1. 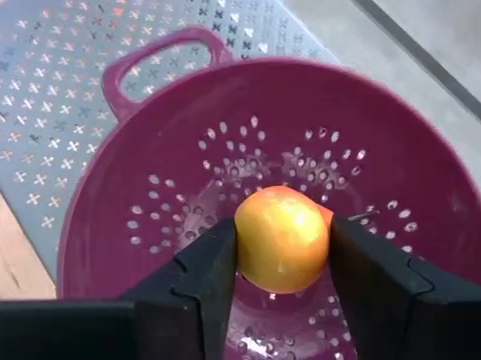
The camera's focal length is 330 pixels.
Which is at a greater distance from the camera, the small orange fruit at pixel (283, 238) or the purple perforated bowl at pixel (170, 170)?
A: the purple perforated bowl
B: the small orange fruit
A

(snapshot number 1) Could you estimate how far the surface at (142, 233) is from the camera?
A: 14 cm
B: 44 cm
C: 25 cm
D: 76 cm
A

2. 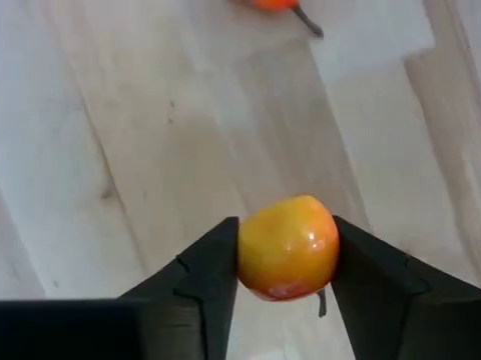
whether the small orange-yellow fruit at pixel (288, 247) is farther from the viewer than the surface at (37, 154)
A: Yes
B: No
B

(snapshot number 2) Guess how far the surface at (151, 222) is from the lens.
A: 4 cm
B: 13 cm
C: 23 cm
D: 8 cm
B

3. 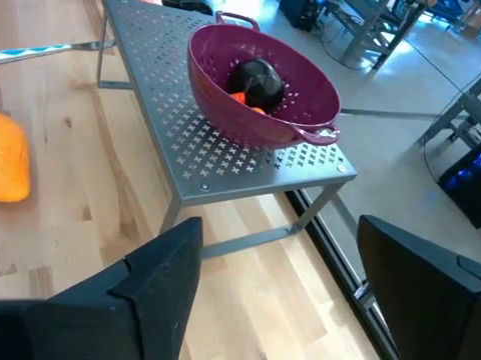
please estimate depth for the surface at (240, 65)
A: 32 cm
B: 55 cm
A

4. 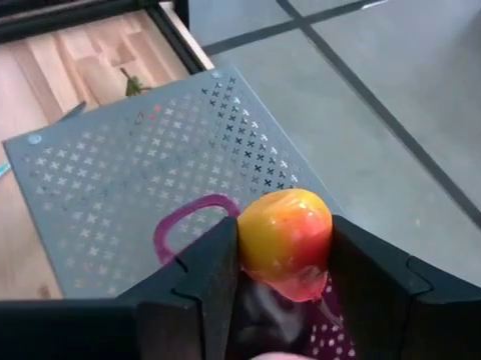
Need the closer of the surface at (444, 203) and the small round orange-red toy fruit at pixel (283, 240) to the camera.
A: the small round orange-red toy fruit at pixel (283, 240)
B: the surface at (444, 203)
A

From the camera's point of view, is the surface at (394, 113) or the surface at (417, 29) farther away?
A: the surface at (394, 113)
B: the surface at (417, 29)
B

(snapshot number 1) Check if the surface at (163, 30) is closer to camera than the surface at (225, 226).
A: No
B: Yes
A

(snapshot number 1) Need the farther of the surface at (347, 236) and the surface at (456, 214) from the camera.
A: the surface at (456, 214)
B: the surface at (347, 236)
A

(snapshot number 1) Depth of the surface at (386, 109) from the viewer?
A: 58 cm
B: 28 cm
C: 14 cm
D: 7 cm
C

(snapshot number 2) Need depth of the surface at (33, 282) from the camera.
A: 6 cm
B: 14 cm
B

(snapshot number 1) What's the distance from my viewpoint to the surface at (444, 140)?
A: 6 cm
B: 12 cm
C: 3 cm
B

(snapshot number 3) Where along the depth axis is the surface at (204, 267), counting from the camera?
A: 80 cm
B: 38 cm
B

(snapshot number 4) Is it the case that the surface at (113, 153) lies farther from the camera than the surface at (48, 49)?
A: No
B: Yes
A

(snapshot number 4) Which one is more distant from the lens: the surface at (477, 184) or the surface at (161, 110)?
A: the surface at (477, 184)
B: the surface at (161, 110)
A

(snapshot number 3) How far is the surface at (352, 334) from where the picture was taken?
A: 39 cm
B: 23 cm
A

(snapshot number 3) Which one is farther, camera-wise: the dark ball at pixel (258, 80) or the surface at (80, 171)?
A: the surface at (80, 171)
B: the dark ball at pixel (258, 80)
A

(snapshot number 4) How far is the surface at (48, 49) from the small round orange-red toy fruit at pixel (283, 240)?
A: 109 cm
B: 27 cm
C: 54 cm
C

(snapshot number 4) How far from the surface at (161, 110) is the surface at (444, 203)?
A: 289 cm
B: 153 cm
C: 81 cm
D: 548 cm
B

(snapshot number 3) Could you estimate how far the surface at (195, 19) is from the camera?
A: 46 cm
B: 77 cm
A

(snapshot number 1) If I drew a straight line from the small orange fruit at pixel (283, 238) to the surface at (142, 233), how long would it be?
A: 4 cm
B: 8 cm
B

